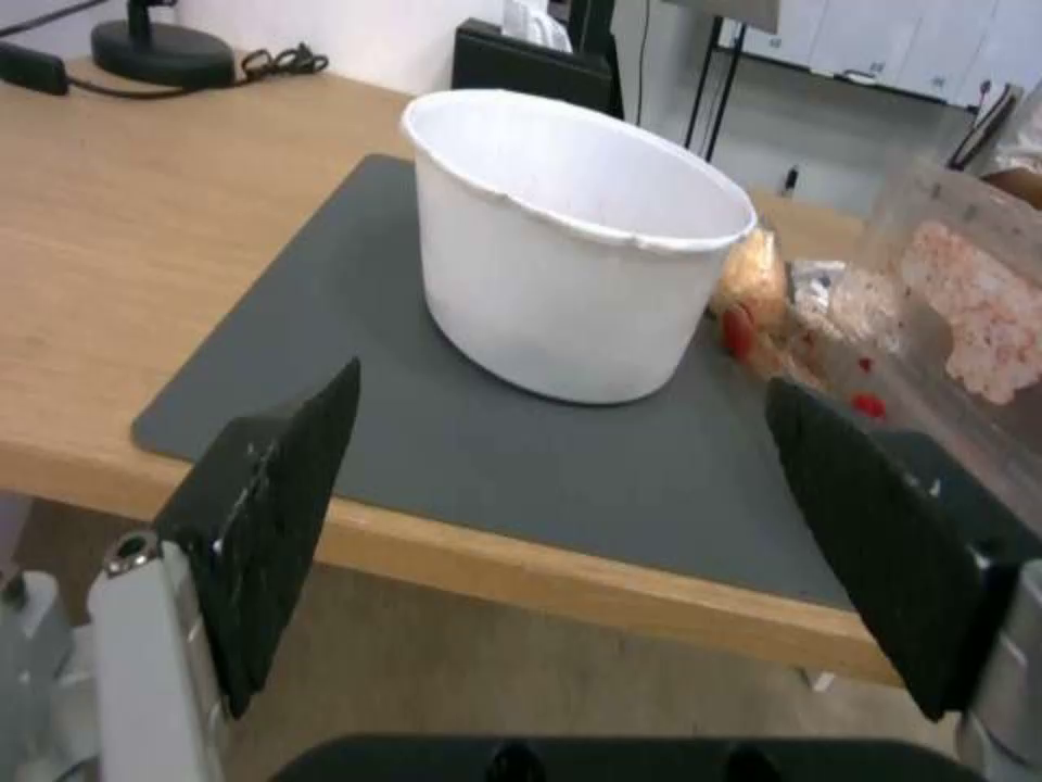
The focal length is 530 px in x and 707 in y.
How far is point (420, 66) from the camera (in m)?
0.768
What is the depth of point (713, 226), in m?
0.363
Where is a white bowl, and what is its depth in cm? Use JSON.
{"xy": [576, 235], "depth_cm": 25.3}
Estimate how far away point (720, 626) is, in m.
0.247
